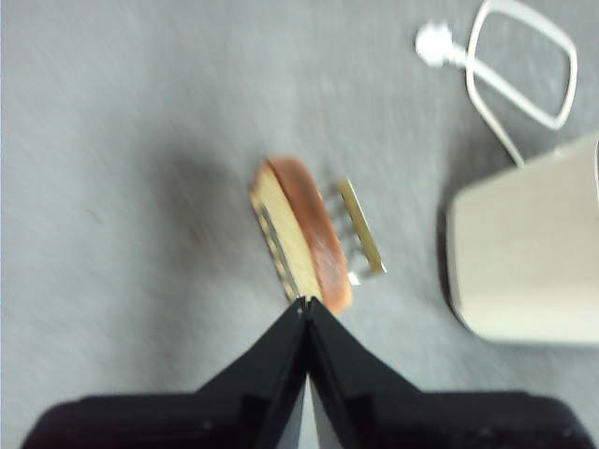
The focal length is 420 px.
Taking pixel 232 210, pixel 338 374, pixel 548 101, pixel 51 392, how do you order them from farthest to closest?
pixel 548 101
pixel 232 210
pixel 51 392
pixel 338 374

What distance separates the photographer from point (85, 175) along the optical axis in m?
0.330

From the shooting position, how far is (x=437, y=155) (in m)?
0.456

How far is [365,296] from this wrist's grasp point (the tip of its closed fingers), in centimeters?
26.3

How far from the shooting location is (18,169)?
1.032ft

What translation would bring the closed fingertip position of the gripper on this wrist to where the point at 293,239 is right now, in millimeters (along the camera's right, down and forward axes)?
(-8, -18, 122)

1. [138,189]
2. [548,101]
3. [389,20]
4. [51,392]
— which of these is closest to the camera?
[51,392]

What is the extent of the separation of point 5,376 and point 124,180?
0.519 ft

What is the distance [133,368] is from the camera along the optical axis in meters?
0.309

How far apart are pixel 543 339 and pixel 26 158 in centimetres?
42.7

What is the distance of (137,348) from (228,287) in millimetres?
80

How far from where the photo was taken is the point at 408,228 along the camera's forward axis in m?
0.421

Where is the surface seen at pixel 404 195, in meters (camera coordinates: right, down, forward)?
(0.099, -0.030, 0.429)

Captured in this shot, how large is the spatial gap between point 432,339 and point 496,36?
0.391 metres

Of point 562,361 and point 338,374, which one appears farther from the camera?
point 562,361

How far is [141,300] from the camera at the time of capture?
0.321 meters

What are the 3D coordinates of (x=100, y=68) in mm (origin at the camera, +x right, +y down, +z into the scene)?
(-171, -130, 354)

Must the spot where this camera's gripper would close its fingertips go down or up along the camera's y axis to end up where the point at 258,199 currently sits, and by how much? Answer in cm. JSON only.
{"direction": "up", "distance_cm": 4.6}

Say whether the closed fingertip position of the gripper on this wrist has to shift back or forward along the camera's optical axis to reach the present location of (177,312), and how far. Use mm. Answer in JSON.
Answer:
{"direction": "forward", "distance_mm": 195}

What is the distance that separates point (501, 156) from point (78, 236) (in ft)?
1.430

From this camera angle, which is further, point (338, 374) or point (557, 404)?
point (338, 374)

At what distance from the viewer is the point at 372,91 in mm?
448

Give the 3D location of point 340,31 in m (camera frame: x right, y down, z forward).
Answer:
(0.036, -0.206, 0.454)

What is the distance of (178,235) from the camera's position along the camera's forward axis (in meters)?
0.342

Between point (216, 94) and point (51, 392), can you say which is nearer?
point (51, 392)

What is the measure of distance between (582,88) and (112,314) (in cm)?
62.5

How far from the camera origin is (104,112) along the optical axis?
34.6 cm
